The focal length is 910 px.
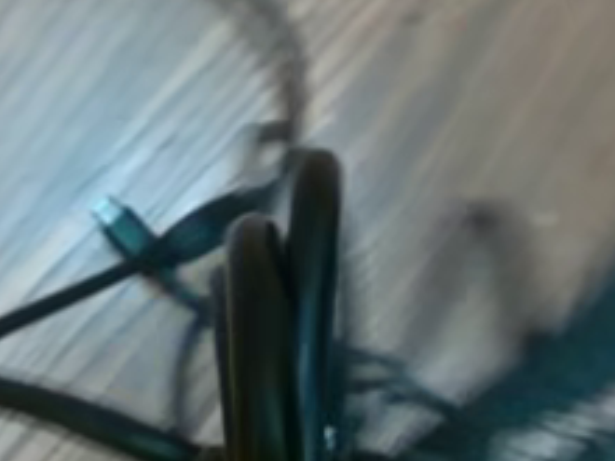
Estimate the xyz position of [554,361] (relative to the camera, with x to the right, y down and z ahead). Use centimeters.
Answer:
(2.9, 1.5, 11.0)

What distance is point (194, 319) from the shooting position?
31.9cm

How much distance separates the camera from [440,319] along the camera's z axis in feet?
1.090

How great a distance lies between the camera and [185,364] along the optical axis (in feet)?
1.039

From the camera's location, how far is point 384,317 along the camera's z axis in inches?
12.95

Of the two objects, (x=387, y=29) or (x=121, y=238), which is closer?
(x=121, y=238)

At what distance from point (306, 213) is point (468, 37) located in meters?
0.283

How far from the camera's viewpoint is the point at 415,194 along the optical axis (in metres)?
0.336

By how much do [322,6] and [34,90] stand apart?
110mm

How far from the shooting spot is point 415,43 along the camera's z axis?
343 millimetres

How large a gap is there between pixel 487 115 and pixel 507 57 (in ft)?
0.083

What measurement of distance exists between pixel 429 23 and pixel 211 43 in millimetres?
84

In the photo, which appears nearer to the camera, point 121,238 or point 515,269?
point 121,238

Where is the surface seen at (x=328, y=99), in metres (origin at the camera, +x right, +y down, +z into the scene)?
(0.008, -0.049, 0.336)

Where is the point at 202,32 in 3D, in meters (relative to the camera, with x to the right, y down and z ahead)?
(-0.039, -0.073, 0.331)

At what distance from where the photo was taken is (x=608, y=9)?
357 millimetres

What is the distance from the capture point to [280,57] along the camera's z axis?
13.18 inches

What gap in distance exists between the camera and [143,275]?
0.318m

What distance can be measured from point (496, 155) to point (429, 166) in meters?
0.027

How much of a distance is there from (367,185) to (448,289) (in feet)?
0.157
